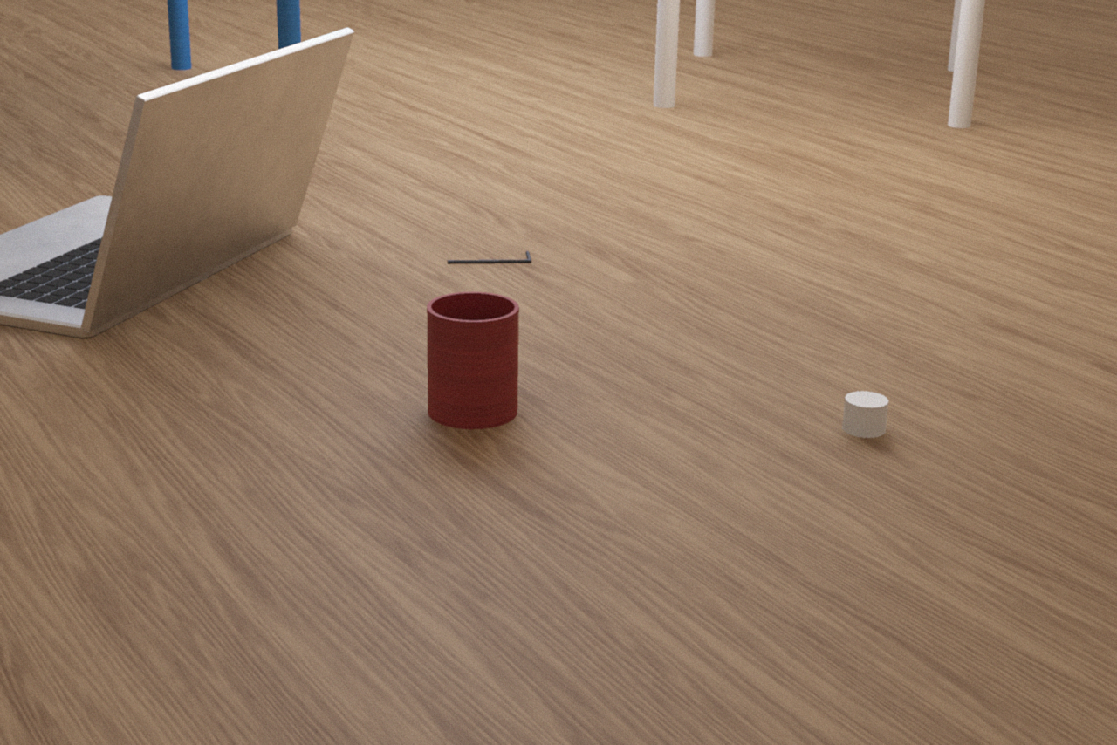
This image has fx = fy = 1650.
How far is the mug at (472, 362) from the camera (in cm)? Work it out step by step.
Physical size: about 10.3 cm
Endpoints: (472, 291), (472, 428)
Apparent size = 428 - 291 = 137 px
Depth = focal length * physical size / apparent size = 1650 * 10.3 / 137 = 124.1 cm
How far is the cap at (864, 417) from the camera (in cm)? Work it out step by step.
Physical size: about 3.3 cm
Endpoints: (863, 437), (867, 392)
Apparent size = sqrt((867 - 863)^2 + (437 - 392)^2) = 45 px
Depth = focal length * physical size / apparent size = 1650 * 3.3 / 45 = 121.0 cm
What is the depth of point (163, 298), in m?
1.402
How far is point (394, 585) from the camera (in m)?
0.951
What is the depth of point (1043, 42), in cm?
268.9
